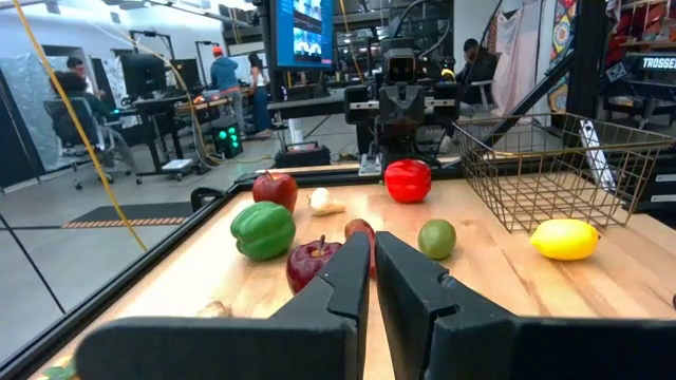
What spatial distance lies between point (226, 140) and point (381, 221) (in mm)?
4243

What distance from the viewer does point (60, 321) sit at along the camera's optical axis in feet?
1.239

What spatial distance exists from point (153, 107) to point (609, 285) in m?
4.387

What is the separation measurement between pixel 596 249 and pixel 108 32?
19.918ft

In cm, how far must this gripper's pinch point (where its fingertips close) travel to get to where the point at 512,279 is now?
34.0

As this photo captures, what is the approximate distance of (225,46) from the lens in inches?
203.77

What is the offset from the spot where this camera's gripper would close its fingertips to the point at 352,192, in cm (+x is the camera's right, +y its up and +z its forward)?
(1.5, 2.1, 62.6)

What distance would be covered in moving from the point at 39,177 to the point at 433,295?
5.931 m

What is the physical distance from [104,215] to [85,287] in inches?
52.19

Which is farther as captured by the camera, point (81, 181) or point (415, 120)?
point (81, 181)

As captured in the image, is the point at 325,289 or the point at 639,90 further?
the point at 639,90

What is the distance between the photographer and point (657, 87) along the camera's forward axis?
3083mm

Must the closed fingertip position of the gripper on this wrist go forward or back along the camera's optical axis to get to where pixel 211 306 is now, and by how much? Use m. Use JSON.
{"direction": "forward", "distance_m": 0.228}

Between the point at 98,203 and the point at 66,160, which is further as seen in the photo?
the point at 66,160

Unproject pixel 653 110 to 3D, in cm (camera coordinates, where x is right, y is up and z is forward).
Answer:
(290.5, 77.2, 314.6)

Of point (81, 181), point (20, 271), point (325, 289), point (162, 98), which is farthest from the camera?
point (81, 181)

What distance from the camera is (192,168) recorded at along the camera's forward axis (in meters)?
4.271

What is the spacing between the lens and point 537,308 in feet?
1.112

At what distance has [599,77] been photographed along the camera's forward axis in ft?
2.474

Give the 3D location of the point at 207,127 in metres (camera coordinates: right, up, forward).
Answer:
(-1.727, 0.859, 4.431)

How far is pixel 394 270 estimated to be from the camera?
8.3 centimetres

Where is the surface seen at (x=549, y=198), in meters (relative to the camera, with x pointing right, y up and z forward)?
(0.369, -0.010, 0.599)

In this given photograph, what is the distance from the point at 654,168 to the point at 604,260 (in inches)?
8.17

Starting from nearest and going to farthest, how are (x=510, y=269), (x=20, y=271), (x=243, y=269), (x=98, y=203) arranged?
(x=510, y=269) < (x=243, y=269) < (x=20, y=271) < (x=98, y=203)

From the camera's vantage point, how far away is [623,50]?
364.0cm

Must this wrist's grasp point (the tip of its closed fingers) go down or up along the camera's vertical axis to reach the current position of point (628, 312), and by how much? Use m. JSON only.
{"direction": "down", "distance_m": 0.095}

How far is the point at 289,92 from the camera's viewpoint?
64.25 inches
